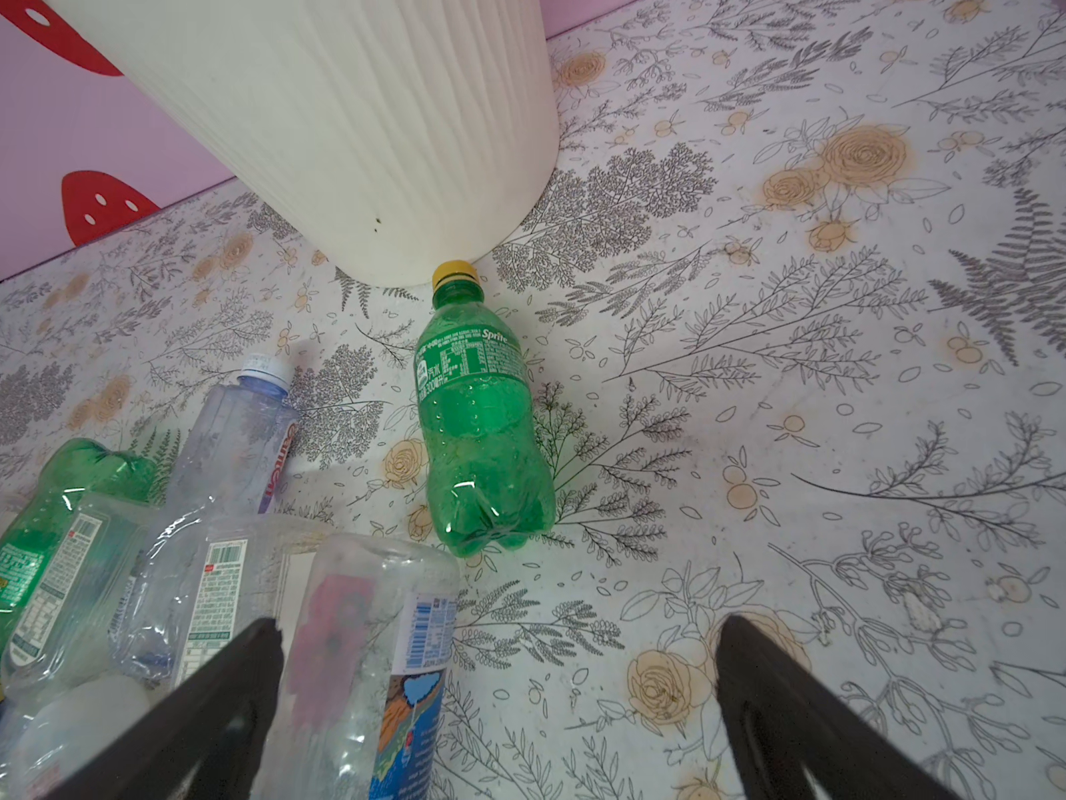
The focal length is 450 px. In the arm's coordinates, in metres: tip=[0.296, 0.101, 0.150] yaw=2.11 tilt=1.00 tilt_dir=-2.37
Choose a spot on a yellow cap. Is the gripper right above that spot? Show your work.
Yellow cap: pixel (456, 268)
Going straight down, the gripper lands at: (596, 647)
Error right in the picture: about -0.059 m
Error up in the picture: about 0.194 m
Picture right, in the arm's axes = (cos(yaw), sin(yaw)) = (cos(2.11), sin(2.11)) = (-0.513, 0.858)
Picture up, in the arm's axes = (-sin(yaw), cos(yaw)) = (-0.858, -0.513)
Move = error right * picture right + error up * picture up = -0.059 * (-0.513, 0.858) + 0.194 * (-0.858, -0.513) = (-0.136, -0.150) m
New position = tip + move = (0.296, 0.101) + (-0.136, -0.150) = (0.160, -0.049) m
Distance to move = sqrt((-0.136)^2 + (-0.150)^2) = 0.202 m
Lined up (within 0.02 m)? 0.202 >= 0.02, so no
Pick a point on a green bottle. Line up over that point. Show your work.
Green bottle: pixel (491, 495)
Going straight down, the gripper lands at: (596, 647)
Error right in the picture: about -0.031 m
Error up in the picture: about 0.055 m
Picture right, in the arm's axes = (cos(yaw), sin(yaw)) = (cos(2.11), sin(2.11)) = (-0.513, 0.858)
Picture up, in the arm's axes = (-sin(yaw), cos(yaw)) = (-0.858, -0.513)
Move = error right * picture right + error up * picture up = -0.031 * (-0.513, 0.858) + 0.055 * (-0.858, -0.513) = (-0.031, -0.055) m
New position = tip + move = (0.296, 0.101) + (-0.031, -0.055) = (0.265, 0.046) m
Distance to move = sqrt((-0.031)^2 + (-0.055)^2) = 0.063 m
Lined up to begin with (within 0.02 m)? 0.063 >= 0.02, so no
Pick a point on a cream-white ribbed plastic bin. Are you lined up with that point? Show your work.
Cream-white ribbed plastic bin: pixel (376, 112)
Going straight down, the gripper lands at: (596, 647)
Error right in the picture: about -0.065 m
Error up in the picture: about 0.218 m
Picture right, in the arm's axes = (cos(yaw), sin(yaw)) = (cos(2.11), sin(2.11)) = (-0.513, 0.858)
Picture up, in the arm's axes = (-sin(yaw), cos(yaw)) = (-0.858, -0.513)
Move = error right * picture right + error up * picture up = -0.065 * (-0.513, 0.858) + 0.218 * (-0.858, -0.513) = (-0.154, -0.168) m
New position = tip + move = (0.296, 0.101) + (-0.154, -0.168) = (0.142, -0.067) m
Distance to move = sqrt((-0.154)^2 + (-0.168)^2) = 0.228 m
Lined up (within 0.02 m)? 0.228 >= 0.02, so no
